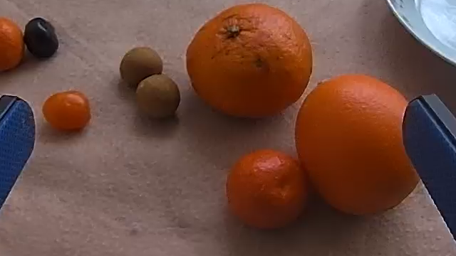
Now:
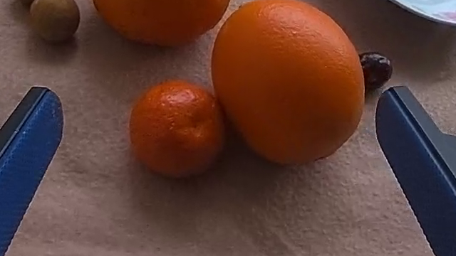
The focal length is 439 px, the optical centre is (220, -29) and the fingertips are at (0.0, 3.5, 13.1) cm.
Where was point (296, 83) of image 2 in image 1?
[367, 147]
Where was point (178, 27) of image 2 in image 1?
[266, 103]
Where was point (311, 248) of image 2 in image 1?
out of view
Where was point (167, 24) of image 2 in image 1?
[257, 101]
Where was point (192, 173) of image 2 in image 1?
[280, 225]
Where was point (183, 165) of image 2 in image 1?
[272, 219]
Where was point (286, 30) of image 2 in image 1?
[356, 105]
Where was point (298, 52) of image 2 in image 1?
[367, 122]
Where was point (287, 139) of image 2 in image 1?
[359, 194]
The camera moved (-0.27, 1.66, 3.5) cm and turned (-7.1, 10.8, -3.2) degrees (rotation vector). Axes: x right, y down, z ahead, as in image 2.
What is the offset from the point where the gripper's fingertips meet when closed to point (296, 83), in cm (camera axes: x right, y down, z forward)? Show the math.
Match in image 1: (367, 147)
Lens distortion: too large to triangulate
Depth by eye ≈ 15.9 cm
Right of the camera ≈ 2.9 cm
Down from the camera ≈ 4.2 cm
From the fingertips = (right, down, depth) - fingertips = (2.9, 4.2, 15.9) - (0.0, 3.5, 13.1) = (2.9, 0.7, 2.8) cm
Between the fingers? no
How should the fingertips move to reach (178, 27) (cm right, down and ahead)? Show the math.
Match in image 1: (266, 103)
Lens distortion: too large to triangulate
Depth by eye ≈ 20.2 cm
Right of the camera = (x - centre x) * depth / focal length = (178 - 220) * 20.2 / 439 = -1.9 cm
Down from the camera = (y - centre y) * depth / focal length = (27 - (-29)) * 20.2 / 439 = 2.6 cm
From the fingertips = (right, down, depth) - fingertips = (-1.9, 2.6, 20.2) - (0.0, 3.5, 13.1) = (-1.9, -0.9, 7.1) cm
Between the fingers? no
